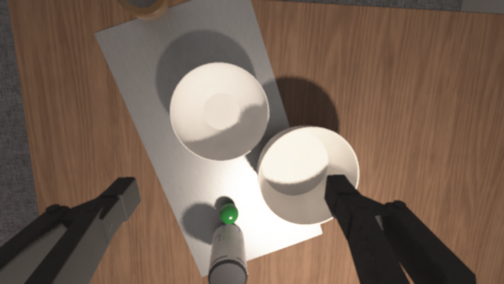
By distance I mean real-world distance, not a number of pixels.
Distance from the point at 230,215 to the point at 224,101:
22.0 centimeters
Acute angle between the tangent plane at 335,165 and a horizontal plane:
73 deg
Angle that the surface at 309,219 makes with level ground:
88 deg
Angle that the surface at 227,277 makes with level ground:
0 deg
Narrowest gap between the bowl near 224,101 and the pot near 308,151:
1.4 centimeters
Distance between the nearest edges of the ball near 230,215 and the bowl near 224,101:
10.5 centimeters
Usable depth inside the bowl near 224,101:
6.1 centimeters
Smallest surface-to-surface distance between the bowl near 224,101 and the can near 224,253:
15.1 centimeters
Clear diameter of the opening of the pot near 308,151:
16.8 centimeters
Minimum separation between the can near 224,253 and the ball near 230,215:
1.1 centimeters
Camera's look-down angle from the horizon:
78 deg
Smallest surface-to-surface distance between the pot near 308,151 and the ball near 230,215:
6.9 centimeters
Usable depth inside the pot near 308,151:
9.0 centimeters
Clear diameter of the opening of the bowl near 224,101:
16.2 centimeters
